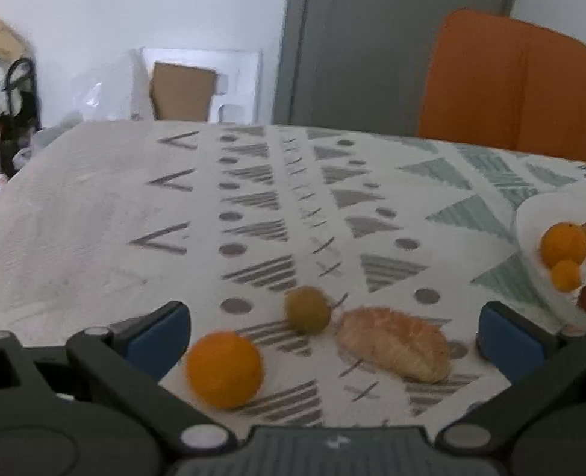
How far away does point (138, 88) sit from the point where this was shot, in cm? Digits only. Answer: 145.8
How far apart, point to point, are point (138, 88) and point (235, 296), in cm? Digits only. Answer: 140.9
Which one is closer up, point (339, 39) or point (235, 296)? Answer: point (235, 296)
